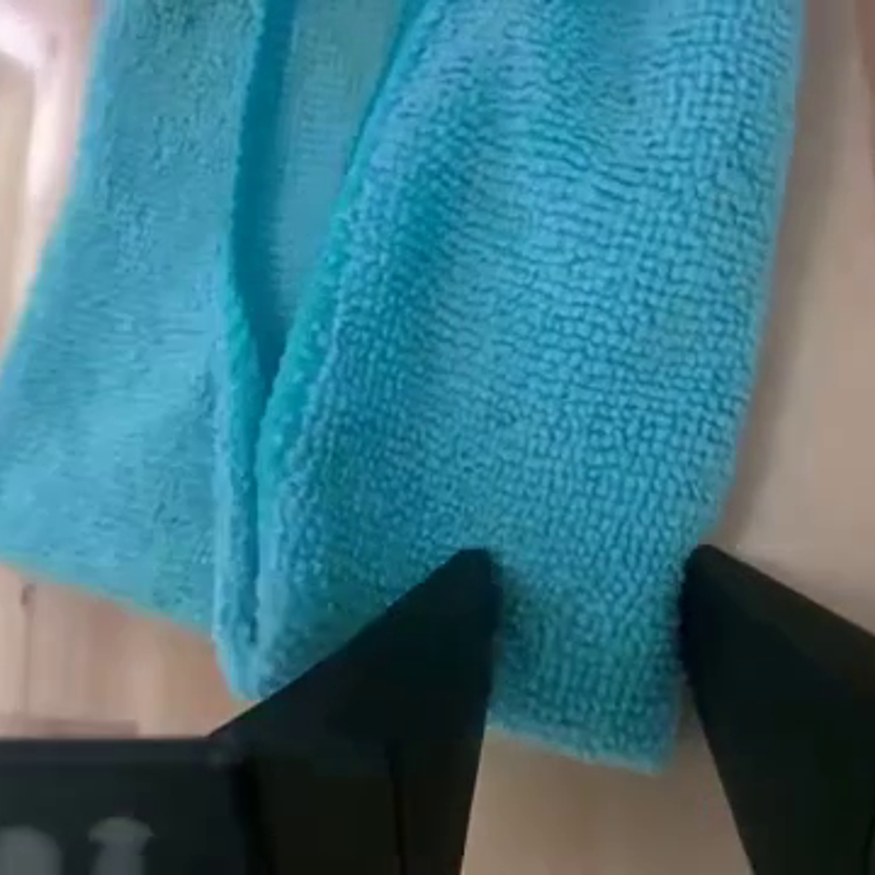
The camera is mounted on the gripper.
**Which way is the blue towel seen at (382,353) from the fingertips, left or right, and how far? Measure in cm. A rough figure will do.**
left 3

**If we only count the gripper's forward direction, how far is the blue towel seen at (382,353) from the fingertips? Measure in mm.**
11

